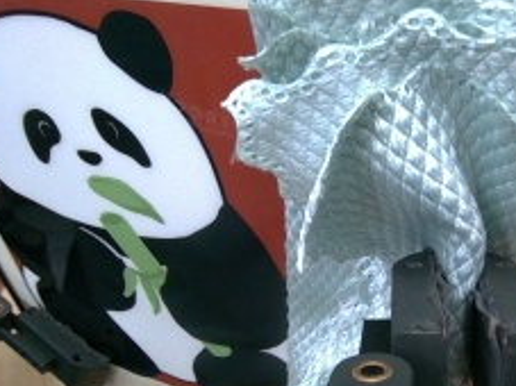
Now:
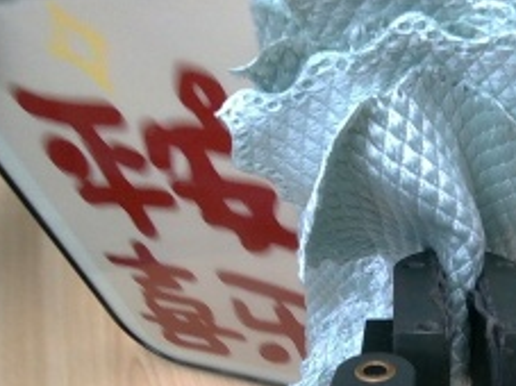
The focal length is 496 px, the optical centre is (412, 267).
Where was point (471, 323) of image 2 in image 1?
on the gripper
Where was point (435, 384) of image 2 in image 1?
on the gripper
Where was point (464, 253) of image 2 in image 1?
moved
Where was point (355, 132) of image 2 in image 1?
moved
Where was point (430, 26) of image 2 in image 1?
moved
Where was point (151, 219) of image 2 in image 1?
out of view
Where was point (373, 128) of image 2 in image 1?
moved
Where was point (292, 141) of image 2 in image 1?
moved
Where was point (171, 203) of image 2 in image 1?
out of view
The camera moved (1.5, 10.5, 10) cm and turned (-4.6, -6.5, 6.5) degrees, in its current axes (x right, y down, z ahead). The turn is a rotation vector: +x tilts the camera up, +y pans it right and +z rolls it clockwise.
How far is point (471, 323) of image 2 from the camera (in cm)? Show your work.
Same point in image 1: it moves with the camera, so can't triangulate
Depth by eye ≈ 8.9 cm
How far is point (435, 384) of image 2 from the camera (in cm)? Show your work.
Same point in image 1: it moves with the camera, so can't triangulate
Depth by eye ≈ 7.5 cm
